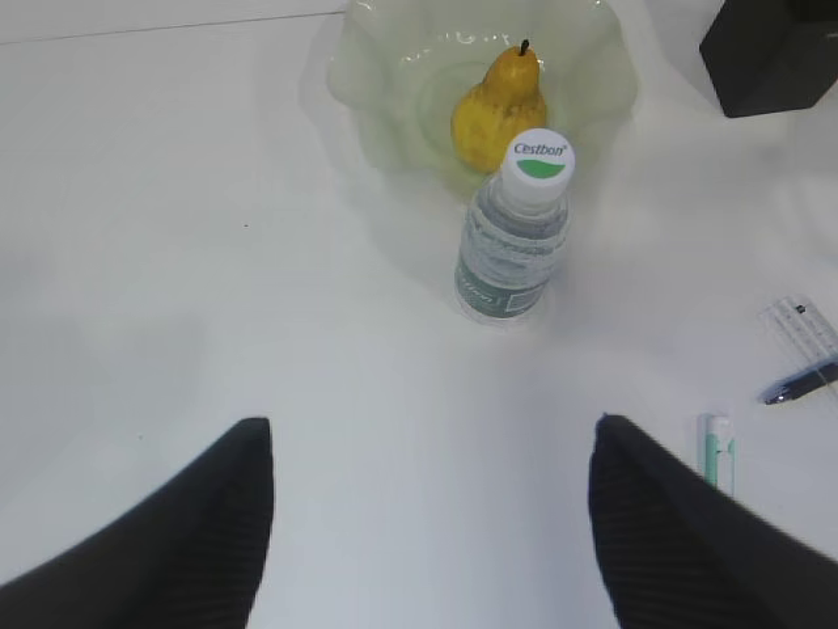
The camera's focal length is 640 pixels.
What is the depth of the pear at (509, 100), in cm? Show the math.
True span ≈ 7.7 cm
Opposite edges: (455, 151), (540, 73)
Span in pixels = sqrt((540 - 455)^2 + (151 - 73)^2) = 115 px
Depth = focal length * true span / span in pixels = 640 * 7.7 / 115 = 42.9 cm
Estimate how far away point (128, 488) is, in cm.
41.1
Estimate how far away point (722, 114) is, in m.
0.51
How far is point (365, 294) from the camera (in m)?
0.46
